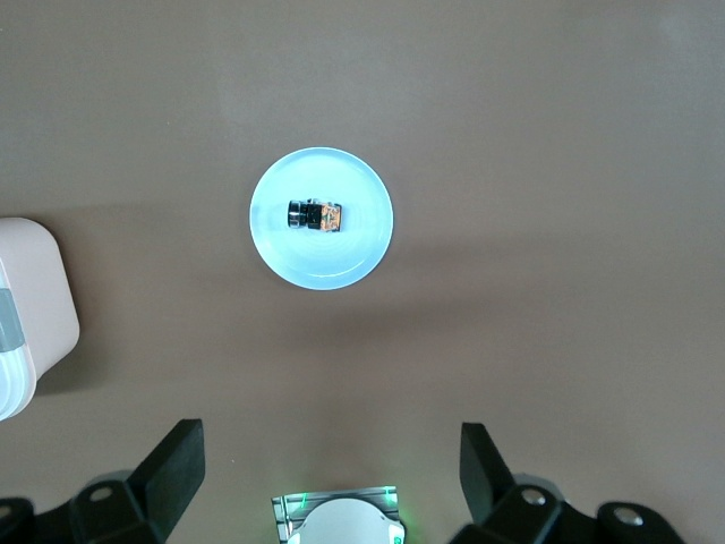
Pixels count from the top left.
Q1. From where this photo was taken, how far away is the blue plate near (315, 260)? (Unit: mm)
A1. 591 mm

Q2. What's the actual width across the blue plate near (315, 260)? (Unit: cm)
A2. 18.3 cm

